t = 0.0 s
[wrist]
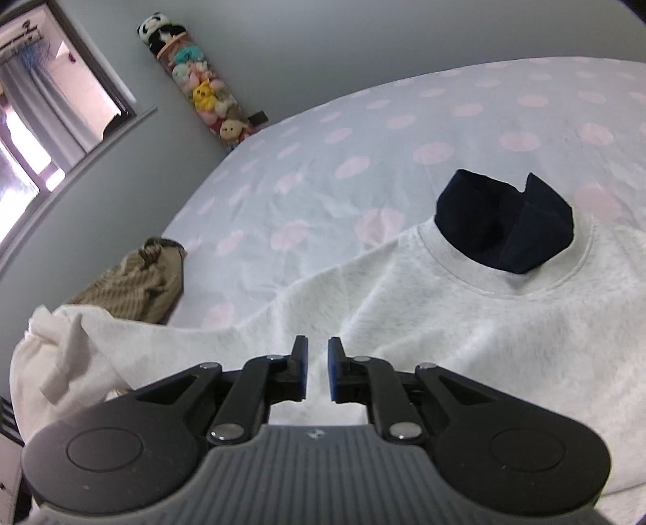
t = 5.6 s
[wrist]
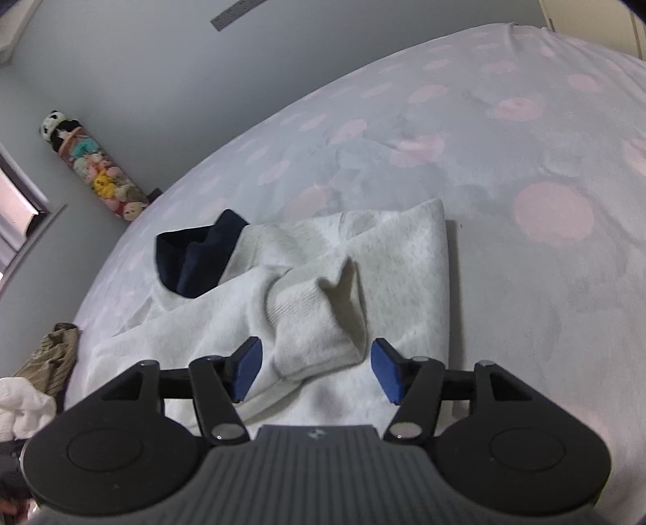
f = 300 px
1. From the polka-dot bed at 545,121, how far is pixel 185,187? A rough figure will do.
Roughly 88cm.
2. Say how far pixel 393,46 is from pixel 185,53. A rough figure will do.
Close to 109cm.
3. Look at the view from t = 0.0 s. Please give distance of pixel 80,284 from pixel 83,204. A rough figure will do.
Just about 40cm.
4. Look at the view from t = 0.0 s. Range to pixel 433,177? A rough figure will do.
Roughly 40cm.
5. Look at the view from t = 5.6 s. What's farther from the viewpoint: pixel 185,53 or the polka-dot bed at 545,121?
The more distant is pixel 185,53.
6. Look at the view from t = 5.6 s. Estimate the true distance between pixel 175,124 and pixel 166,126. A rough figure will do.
Straight line: 6cm.
